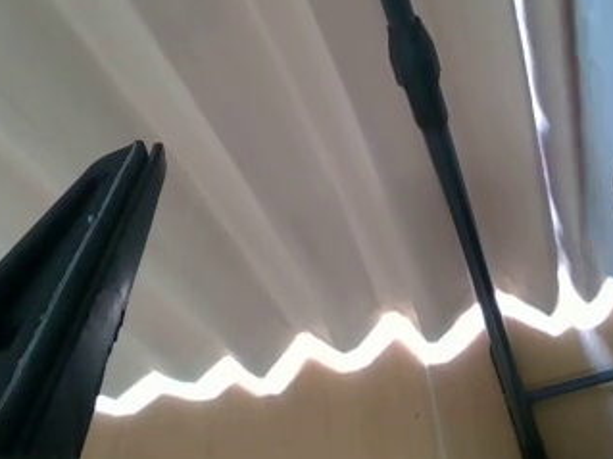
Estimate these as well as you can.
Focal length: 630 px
- Order the surface at (475, 4) and the surface at (496, 354) by distance to the camera: which is closest?
- The surface at (475, 4) is closest.
- depth from camera for the surface at (565, 315)
- About 46 inches from the camera.
- How far is the surface at (475, 4) to the surface at (442, 304)?
- About 24 inches apart.
- In this picture, how far from the camera is the surface at (220, 335)?
- About 48 inches.
- Determine whether the surface at (371, 275) is positioned at a distance of less than 20 inches from the camera. True or false?
- False.
- If I'm looking through this camera, how far away is the surface at (392, 193)?
- Estimated at 36 inches.
